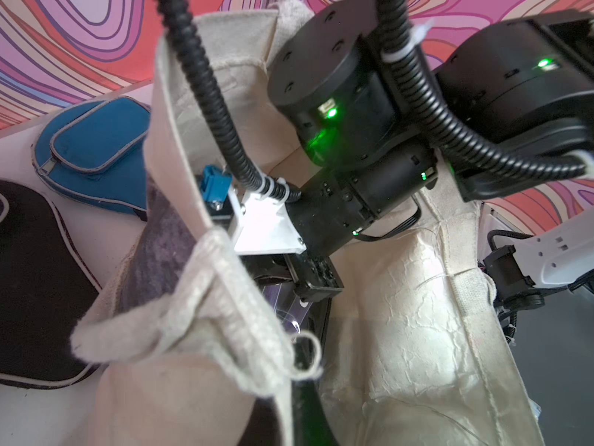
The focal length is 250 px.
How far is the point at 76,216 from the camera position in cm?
33.9

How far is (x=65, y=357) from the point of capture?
0.243 m

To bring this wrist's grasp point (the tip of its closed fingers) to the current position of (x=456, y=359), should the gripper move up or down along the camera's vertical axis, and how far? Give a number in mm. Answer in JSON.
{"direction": "down", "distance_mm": 67}

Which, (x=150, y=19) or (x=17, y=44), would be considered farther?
(x=150, y=19)

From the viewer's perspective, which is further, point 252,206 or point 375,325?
point 375,325

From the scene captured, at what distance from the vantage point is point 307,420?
0.065m

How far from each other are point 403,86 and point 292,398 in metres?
0.106

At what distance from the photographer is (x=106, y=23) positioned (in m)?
0.415

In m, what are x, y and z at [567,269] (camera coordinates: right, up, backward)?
(0.341, -0.055, -0.333)

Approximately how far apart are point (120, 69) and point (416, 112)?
1.974 feet

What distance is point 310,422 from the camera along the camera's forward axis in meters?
0.065

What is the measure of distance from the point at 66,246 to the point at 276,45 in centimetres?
33.1

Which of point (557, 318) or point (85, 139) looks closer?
point (85, 139)

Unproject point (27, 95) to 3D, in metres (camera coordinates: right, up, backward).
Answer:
(-0.440, 0.194, -0.380)

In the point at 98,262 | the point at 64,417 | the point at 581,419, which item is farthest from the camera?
the point at 581,419

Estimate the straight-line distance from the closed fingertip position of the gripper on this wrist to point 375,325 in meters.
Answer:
0.205

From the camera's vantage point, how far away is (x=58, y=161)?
1.080 ft

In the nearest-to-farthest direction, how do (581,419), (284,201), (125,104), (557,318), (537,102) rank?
(537,102) < (284,201) < (125,104) < (581,419) < (557,318)

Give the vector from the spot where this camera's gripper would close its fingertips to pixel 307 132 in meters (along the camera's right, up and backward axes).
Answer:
(0.010, 0.092, -0.029)

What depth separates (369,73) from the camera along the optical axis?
11.0 cm

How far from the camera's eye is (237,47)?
12.3cm

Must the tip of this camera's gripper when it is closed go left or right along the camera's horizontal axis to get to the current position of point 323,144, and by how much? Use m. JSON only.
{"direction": "right", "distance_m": 0.018}

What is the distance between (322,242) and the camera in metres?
0.171

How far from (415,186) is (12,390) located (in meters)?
0.412

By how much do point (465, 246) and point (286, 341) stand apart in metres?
0.224

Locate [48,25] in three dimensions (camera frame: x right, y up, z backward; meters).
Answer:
(-0.380, 0.282, -0.357)

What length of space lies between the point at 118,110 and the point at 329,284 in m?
0.429
